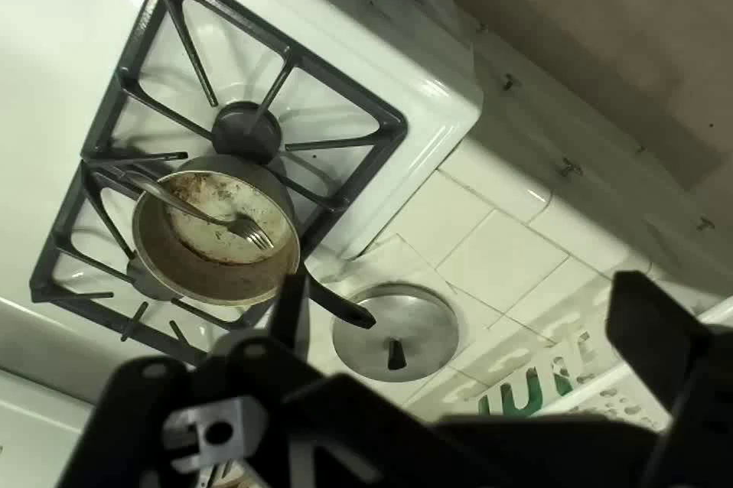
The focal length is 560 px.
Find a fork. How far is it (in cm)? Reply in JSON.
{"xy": [242, 226], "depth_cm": 58.7}
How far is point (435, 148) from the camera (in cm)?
56.1
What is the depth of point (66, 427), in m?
0.66
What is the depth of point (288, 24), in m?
0.50
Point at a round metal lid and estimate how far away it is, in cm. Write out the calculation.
Location: (399, 350)
Opposite edges: (333, 333), (458, 333)
Size in pixels = 458 - 333 = 125 px
Real size: about 15.1 cm
Depth = focal length * real size / size in pixels = 560 * 15.1 / 125 = 67.6 cm
